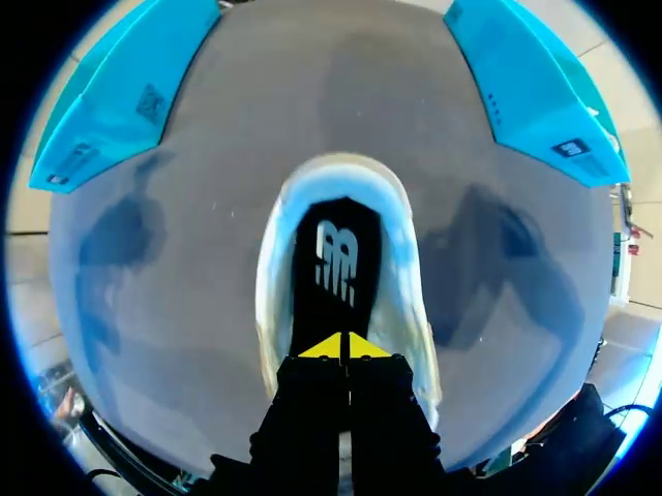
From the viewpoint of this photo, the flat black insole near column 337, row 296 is 6 inches away.
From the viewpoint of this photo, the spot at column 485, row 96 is 7 inches away.
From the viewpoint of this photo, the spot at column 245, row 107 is 7 inches away.
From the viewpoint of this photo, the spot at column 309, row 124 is 7 inches away.
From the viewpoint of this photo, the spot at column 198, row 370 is 7 inches away.
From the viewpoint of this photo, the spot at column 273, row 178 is 7 inches away.
